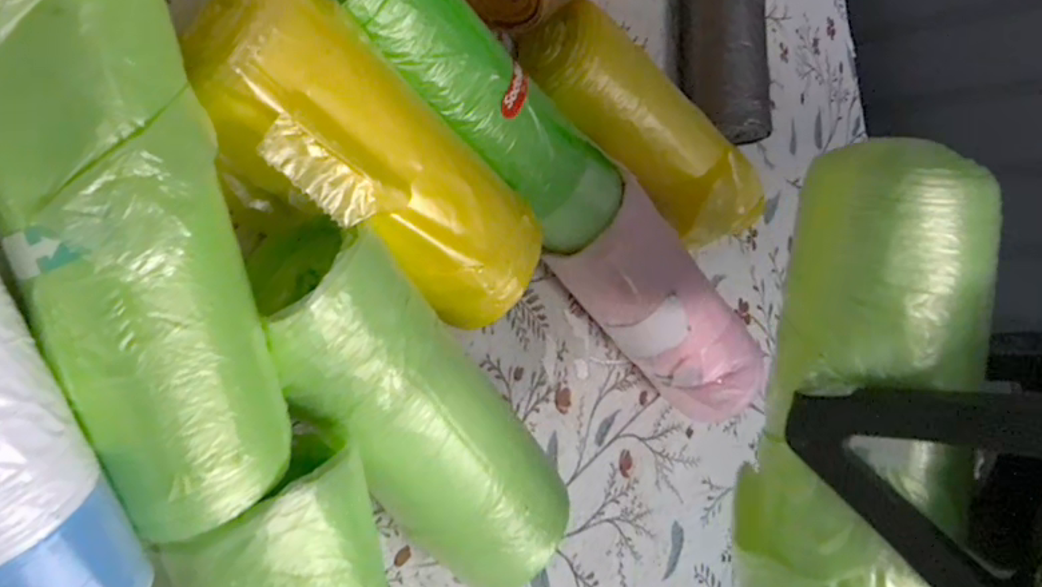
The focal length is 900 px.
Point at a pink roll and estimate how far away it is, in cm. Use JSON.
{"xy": [631, 278], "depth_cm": 35.8}
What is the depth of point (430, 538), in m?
0.285
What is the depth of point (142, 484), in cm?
21.3
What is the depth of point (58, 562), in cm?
18.8
